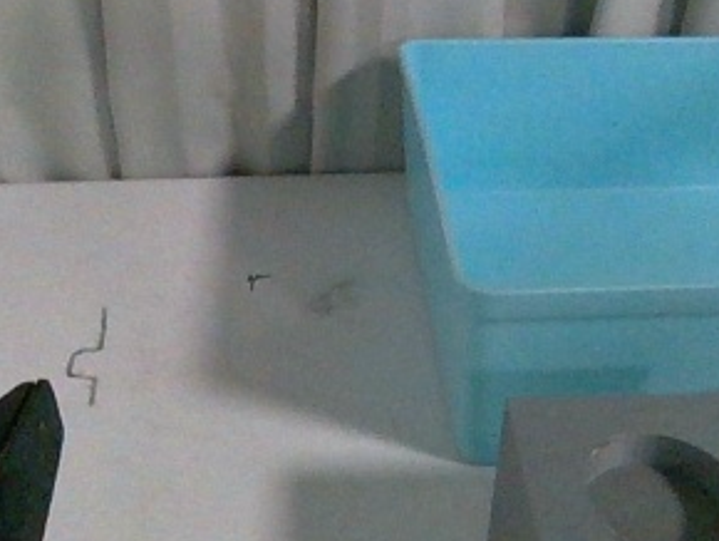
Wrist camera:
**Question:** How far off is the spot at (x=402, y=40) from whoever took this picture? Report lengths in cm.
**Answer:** 57.7cm.

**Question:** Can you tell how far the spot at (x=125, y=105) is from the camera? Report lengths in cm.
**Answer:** Its depth is about 59.9cm.

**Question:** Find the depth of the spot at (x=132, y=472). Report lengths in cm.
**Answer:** The depth is 44.2cm.

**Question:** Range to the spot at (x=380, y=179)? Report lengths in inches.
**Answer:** Around 25.3in.

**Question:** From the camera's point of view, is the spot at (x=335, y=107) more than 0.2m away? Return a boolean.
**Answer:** True

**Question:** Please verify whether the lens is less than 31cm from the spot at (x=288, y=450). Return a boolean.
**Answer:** False

